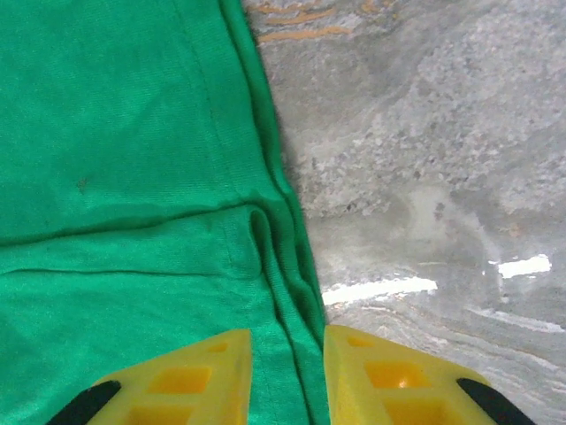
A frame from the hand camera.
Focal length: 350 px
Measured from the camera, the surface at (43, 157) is 144mm away.
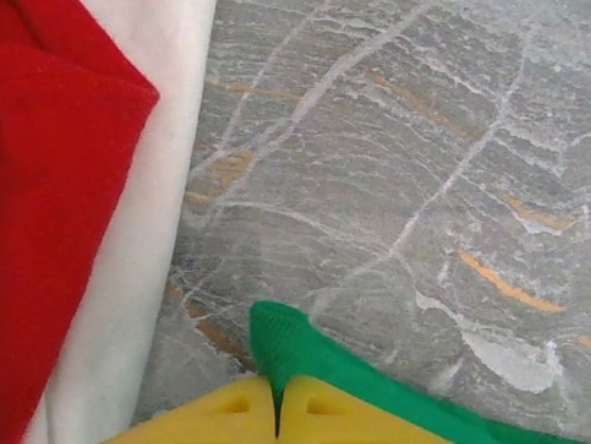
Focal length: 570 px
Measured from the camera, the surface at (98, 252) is 118mm away.
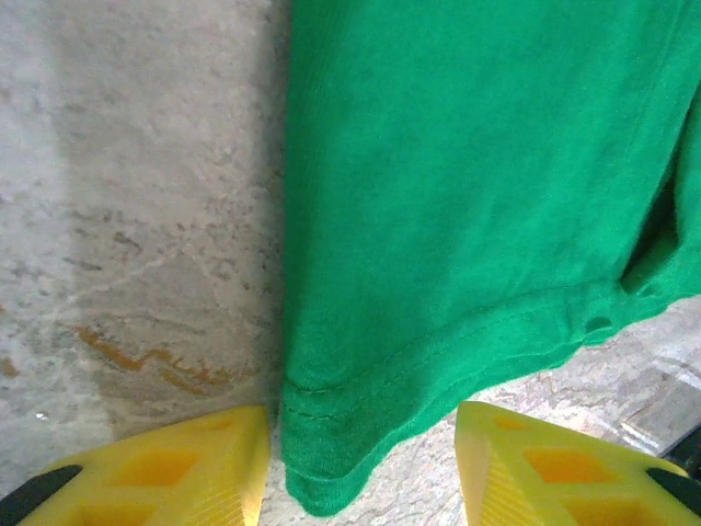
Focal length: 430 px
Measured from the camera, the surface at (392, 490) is 129mm away.
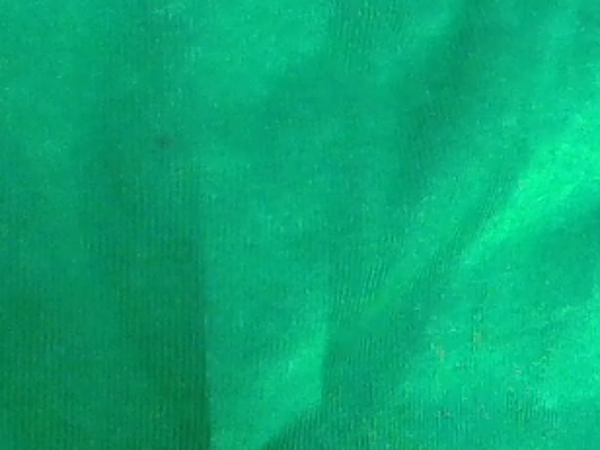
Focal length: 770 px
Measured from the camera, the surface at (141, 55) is 97mm away.
